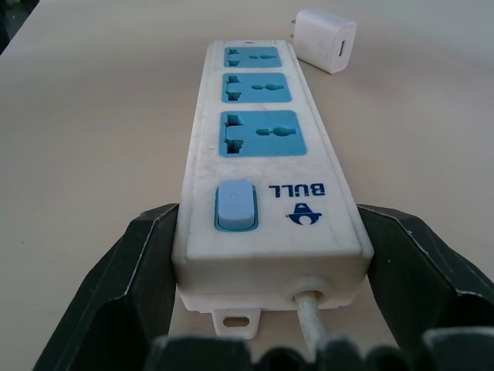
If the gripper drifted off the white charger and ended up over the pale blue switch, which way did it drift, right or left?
Left.
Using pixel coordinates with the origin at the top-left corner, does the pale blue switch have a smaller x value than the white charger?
Yes.
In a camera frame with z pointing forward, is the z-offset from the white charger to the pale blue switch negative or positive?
Negative.
